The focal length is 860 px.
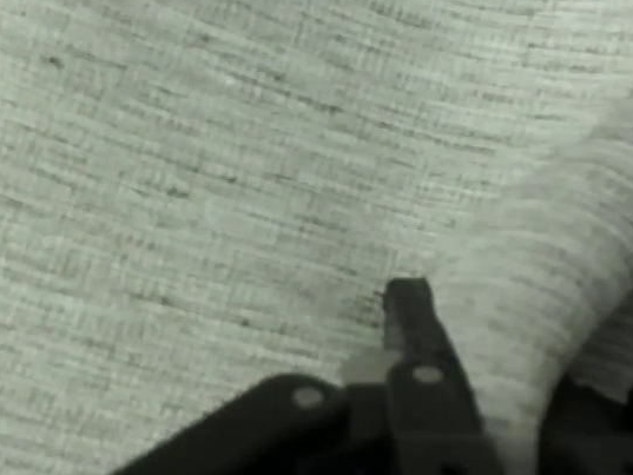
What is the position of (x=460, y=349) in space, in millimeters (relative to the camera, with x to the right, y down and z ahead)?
(22, 18, 137)

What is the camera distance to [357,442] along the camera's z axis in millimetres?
122

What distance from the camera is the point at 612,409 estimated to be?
0.126m

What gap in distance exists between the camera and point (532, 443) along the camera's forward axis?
0.377 ft

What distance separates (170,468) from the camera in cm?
10.5

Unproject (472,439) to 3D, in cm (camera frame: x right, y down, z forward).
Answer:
(1.9, 2.4, 10.6)

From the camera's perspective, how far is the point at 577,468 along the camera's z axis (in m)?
0.101

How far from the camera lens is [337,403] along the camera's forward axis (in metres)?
0.121

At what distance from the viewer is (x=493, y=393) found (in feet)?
0.415

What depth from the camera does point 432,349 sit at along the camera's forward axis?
0.449ft

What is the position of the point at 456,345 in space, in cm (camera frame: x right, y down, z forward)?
(2.2, 1.7, 13.8)

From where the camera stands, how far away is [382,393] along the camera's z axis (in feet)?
0.429
